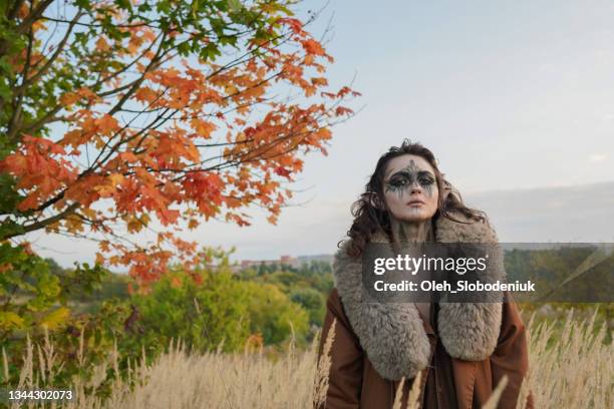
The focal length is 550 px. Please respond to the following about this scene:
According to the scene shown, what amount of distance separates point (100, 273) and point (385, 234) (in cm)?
251

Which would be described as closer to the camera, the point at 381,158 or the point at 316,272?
the point at 381,158

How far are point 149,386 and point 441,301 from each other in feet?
9.37

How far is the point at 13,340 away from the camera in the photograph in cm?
407

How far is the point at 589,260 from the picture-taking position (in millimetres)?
6953

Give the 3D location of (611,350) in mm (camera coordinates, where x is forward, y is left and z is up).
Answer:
(4004, -2213, -1061)

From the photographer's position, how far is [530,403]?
8.07ft

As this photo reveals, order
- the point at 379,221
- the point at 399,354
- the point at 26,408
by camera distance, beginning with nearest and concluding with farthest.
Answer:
the point at 399,354, the point at 379,221, the point at 26,408

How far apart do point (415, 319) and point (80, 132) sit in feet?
7.87

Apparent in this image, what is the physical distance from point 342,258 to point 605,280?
5483 mm

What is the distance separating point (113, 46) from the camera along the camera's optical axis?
17.6 ft

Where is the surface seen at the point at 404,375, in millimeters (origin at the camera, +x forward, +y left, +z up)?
(2330, -414, -724)

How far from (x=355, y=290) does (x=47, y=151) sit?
85.2 inches

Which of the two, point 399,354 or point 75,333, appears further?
point 75,333

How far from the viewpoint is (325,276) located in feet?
70.1

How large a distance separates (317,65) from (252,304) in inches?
352

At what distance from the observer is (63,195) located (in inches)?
143

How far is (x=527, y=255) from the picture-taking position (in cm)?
554

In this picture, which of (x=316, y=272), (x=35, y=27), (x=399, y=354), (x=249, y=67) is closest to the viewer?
(x=399, y=354)

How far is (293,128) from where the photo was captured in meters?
4.24

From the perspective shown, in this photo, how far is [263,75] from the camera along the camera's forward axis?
175 inches

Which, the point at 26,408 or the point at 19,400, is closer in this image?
the point at 19,400

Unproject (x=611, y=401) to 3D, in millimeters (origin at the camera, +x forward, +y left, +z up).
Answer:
(3391, -1874, -1214)
